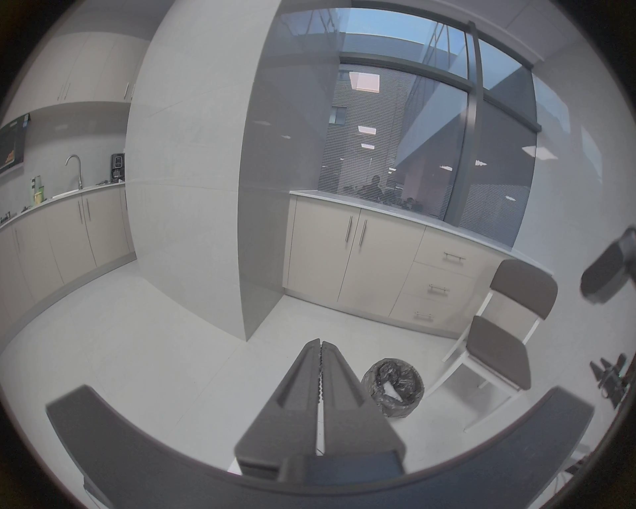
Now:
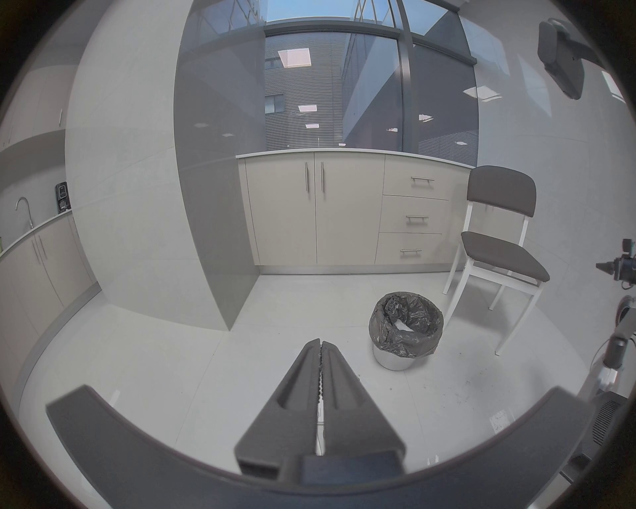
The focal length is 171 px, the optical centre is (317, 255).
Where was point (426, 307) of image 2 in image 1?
[414, 378]
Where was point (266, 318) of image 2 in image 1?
[279, 340]
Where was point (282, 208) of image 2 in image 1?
[320, 248]
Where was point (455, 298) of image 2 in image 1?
[446, 374]
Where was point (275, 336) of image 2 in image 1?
[283, 358]
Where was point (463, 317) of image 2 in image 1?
[450, 389]
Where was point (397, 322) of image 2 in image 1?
[386, 383]
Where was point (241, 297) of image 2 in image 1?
[264, 314]
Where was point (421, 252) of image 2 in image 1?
[434, 318]
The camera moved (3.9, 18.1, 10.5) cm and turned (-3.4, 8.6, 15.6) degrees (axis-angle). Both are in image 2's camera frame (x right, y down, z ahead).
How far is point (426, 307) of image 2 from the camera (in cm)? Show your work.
In image 1: (414, 378)
Lens distortion: too large to triangulate
Depth ≈ 55.8 cm
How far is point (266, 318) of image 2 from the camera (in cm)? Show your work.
In image 1: (279, 340)
Lens distortion: too large to triangulate
Depth ≈ 83.4 cm
